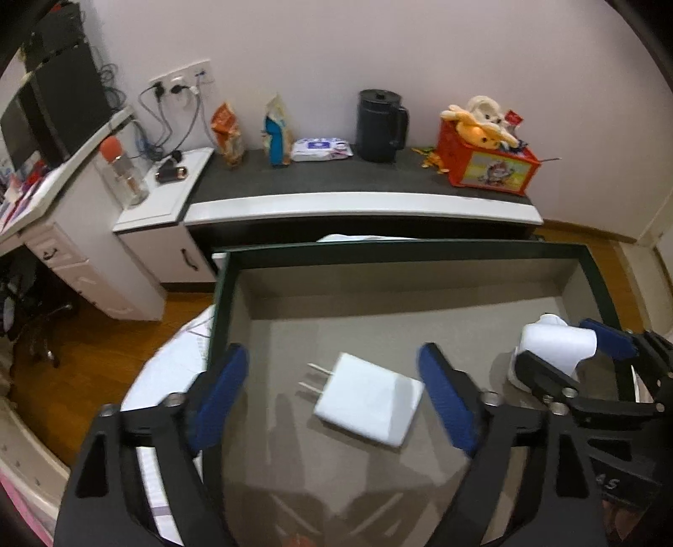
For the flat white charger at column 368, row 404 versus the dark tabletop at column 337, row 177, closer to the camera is the flat white charger.
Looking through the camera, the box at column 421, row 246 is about 14.3 centimetres away.
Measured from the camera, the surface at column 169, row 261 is 81.9 centimetres away.
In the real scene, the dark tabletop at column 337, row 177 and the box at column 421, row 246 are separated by 67.3 centimetres, point to point.
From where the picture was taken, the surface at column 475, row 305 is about 17.6 centimetres away.
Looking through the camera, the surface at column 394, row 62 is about 59.5 centimetres away.
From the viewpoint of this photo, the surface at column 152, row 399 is 14.4 centimetres away.
